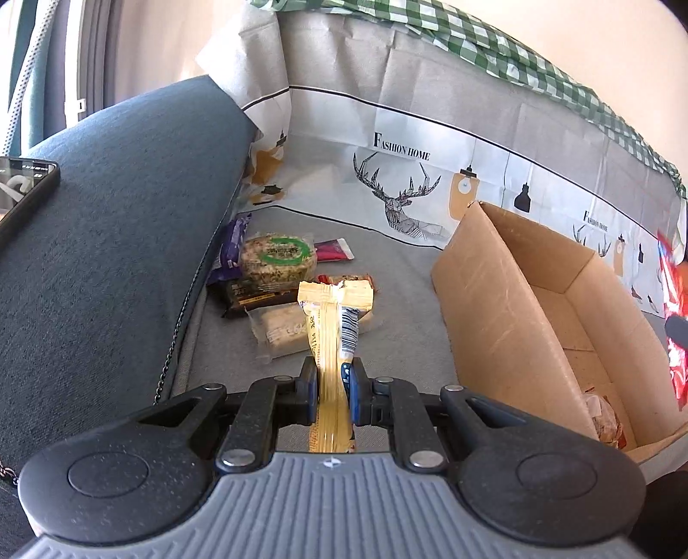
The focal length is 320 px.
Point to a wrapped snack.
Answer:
[606,417]

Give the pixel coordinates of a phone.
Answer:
(22, 189)

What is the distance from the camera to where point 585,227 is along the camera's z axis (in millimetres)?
659

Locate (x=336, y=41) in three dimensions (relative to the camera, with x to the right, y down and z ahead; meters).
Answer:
(0.003, -0.440, 0.447)

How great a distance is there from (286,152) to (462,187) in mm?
361

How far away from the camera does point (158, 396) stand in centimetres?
19.4

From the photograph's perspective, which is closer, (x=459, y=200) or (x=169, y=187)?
(x=169, y=187)

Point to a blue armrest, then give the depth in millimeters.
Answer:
(108, 241), 140 millimeters

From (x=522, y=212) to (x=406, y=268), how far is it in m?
0.420

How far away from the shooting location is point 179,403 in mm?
81

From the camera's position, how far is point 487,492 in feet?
0.155

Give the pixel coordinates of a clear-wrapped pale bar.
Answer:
(284, 327)

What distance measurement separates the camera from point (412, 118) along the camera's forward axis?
0.546 metres

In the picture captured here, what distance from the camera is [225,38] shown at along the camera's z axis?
1.280 feet

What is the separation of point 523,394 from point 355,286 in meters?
0.174

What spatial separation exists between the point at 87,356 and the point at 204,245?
0.204 m

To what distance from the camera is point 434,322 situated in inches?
14.74

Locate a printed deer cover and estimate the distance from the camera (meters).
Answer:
(400, 193), 0.600 meters

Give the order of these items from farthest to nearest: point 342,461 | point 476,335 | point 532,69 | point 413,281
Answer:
1. point 532,69
2. point 413,281
3. point 476,335
4. point 342,461

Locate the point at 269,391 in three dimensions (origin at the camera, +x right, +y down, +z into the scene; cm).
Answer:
(-1.9, 3.1, 9.1)

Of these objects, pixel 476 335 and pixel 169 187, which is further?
pixel 476 335

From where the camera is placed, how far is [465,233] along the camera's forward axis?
0.369 metres

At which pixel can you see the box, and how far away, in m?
(495,309), 0.284 m
